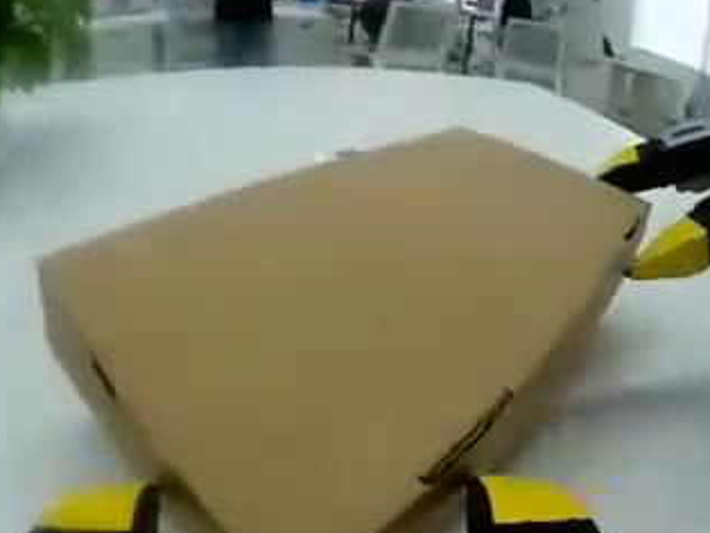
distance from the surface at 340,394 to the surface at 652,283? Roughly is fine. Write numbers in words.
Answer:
Thirty-six centimetres
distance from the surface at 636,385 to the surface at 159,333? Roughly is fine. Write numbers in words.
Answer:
Twenty-seven centimetres
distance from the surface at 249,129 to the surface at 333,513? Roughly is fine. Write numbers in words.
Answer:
Fifty-six centimetres
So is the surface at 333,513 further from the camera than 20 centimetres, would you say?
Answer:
Nope
